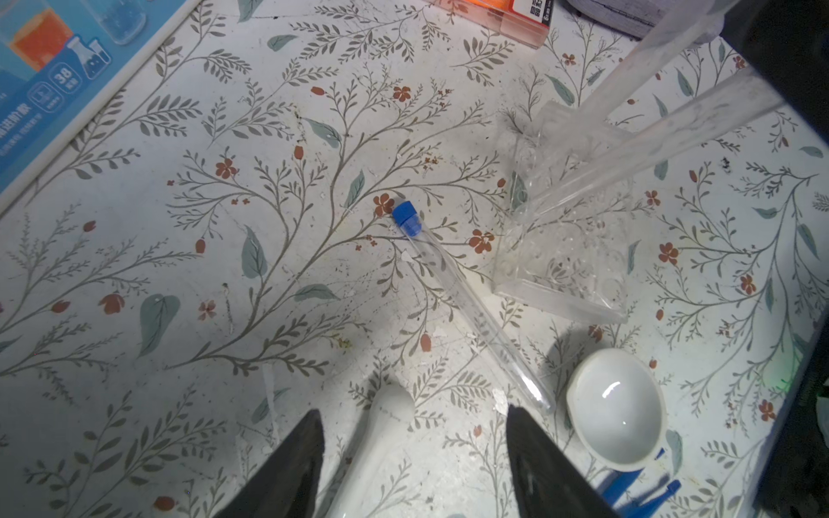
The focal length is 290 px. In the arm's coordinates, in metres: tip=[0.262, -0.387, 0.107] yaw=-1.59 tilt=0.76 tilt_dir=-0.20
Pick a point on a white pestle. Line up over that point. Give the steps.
White pestle: at (393, 405)
Spot straight below the gripper: (390, 394)
Offset right in the picture ≈ 0.001 m
Offset up in the picture ≈ -0.004 m
Picture right, in the arm's axes = (cos(yaw), sin(yaw)) = (cos(-1.59), sin(-1.59)) = (-0.019, -1.000)
Picture up, in the arm's axes = (-sin(yaw), cos(yaw)) = (1.000, -0.019)
Move = offset right * picture right + offset up * picture up = 0.001 * (-0.019, -1.000) + (-0.004) * (1.000, -0.019) = (-0.004, -0.001) m
Goal = tip + move = (0.262, -0.387) + (-0.004, -0.001) = (0.258, -0.388) m
Length of the move = sqrt((-0.004)^2 + (-0.001)^2) = 0.004 m
Lined up before the move (within 0.02 m)? 0.004 < 0.02, so yes
